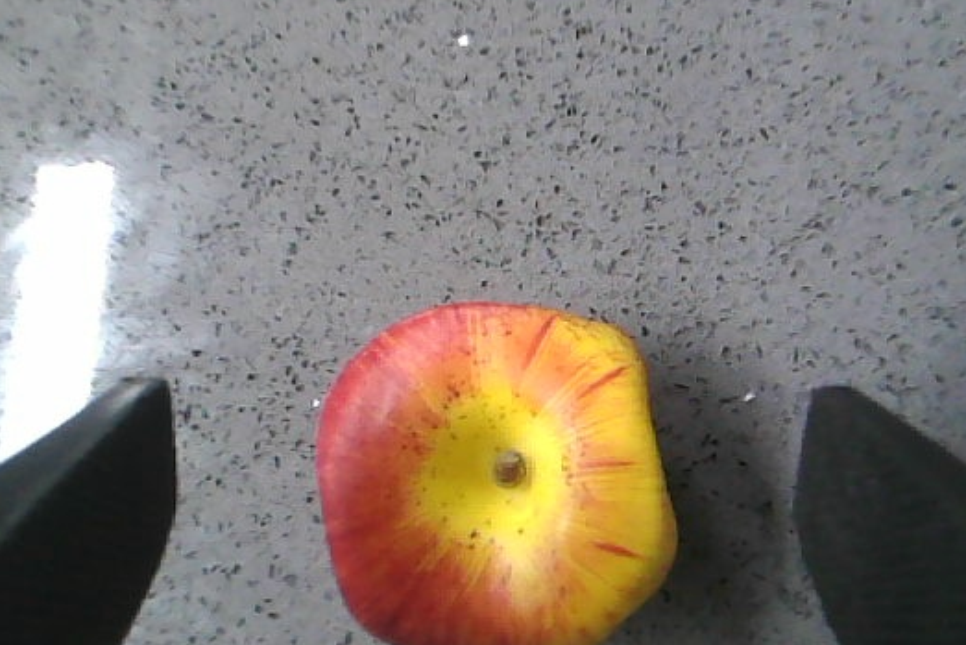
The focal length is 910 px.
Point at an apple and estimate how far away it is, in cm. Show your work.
Position in the image: (494, 499)
Opposite edges: (323, 513), (658, 457)
Size in pixels = √((658 − 323)² + (513 − 457)²) = 340 px
True size ≈ 5.8 cm
Depth = focal length × true size ÷ size in pixels = 910 × 5.8 ÷ 340 = 15.5 cm
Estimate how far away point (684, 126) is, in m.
0.238
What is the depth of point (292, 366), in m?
0.226
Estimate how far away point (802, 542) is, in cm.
11.4
